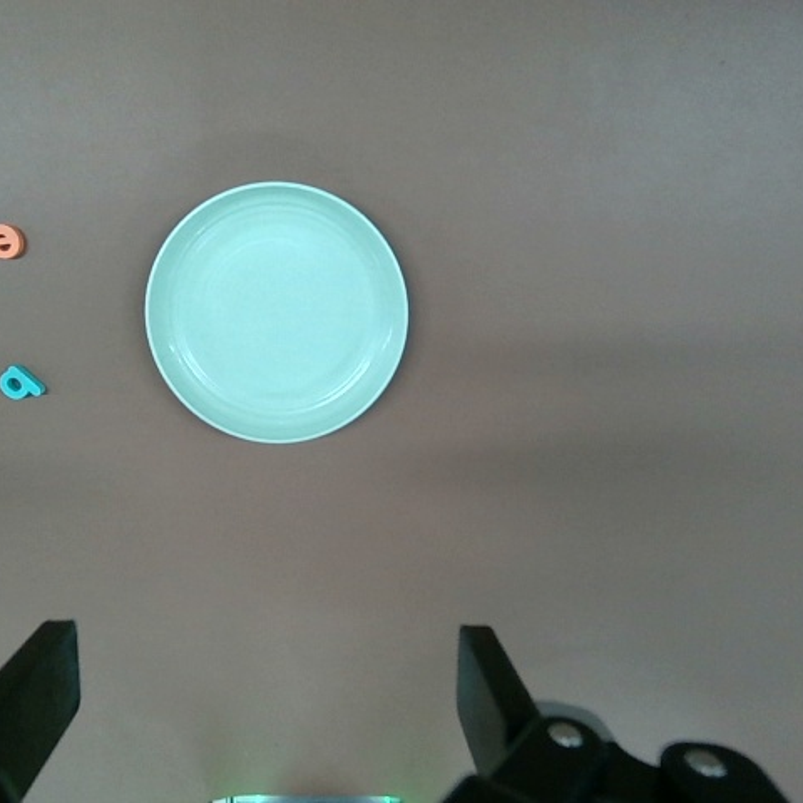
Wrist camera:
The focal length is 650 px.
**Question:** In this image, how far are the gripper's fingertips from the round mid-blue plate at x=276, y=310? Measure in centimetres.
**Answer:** 36.7

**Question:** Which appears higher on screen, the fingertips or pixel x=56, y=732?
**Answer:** the fingertips

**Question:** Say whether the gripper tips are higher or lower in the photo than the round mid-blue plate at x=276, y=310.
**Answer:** lower

